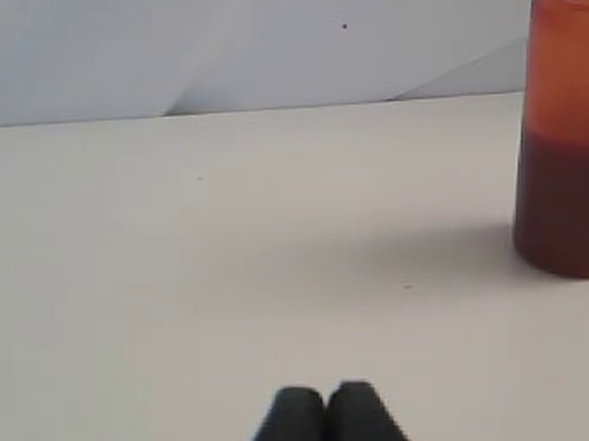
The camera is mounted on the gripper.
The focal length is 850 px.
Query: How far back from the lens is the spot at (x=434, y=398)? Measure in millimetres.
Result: Roughly 380 mm.
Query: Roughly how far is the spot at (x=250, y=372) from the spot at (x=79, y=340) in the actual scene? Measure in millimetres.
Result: It's about 94 mm.
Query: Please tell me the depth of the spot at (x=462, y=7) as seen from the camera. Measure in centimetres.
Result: About 65.6 cm from the camera.
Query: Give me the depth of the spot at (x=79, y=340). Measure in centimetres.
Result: Somewhere near 43.6 cm.
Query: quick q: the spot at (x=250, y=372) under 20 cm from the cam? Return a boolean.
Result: false
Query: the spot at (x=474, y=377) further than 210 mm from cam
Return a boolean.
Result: true
